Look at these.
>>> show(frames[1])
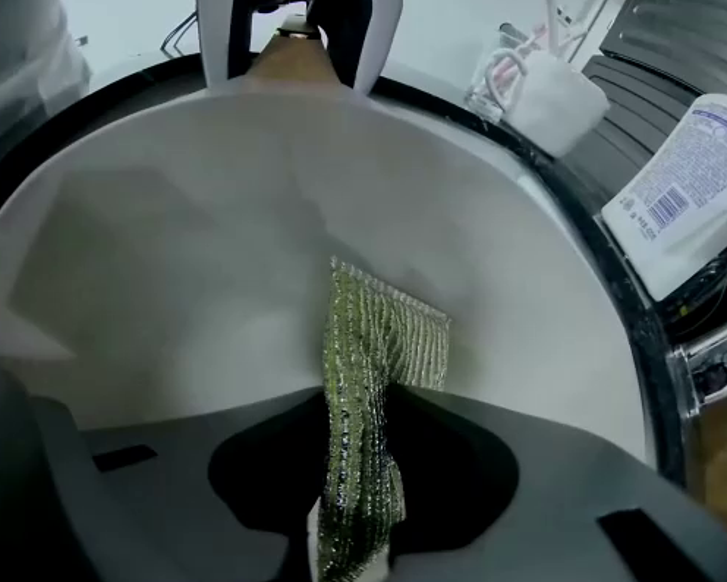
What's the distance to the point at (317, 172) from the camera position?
Approx. 10.0 cm
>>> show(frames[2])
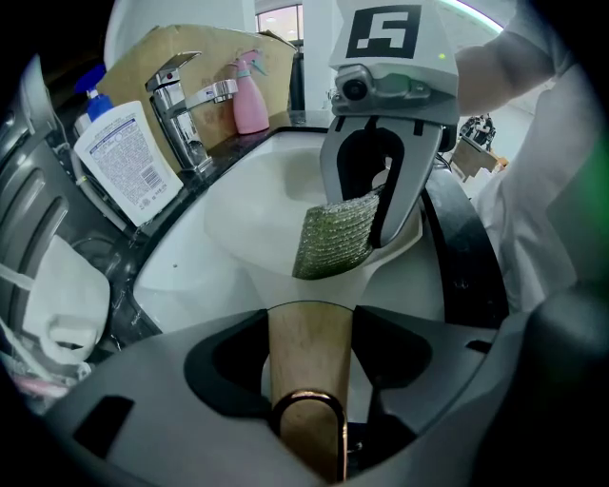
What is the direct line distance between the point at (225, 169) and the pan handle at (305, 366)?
Approx. 27.0 cm
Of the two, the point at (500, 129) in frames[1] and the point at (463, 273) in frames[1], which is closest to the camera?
The point at (463, 273) in frames[1]
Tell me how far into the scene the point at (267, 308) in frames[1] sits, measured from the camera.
Approx. 12.8 cm
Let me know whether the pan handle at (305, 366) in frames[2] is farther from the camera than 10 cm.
No
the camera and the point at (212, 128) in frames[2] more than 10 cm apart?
Yes
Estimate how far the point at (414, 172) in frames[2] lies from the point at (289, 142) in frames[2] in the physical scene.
Approx. 31.7 cm
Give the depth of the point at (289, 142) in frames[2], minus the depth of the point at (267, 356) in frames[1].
18.7 cm
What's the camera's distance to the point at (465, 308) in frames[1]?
Approx. 13.4 cm
